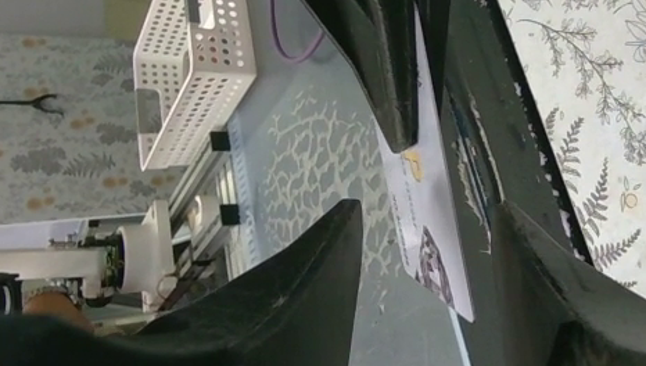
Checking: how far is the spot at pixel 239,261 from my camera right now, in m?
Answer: 0.827
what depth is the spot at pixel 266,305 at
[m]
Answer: 0.083
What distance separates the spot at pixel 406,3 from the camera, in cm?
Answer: 13.9
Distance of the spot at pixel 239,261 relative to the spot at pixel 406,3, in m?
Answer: 0.714
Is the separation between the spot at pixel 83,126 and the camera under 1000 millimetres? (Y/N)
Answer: N
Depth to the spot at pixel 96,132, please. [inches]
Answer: 88.7
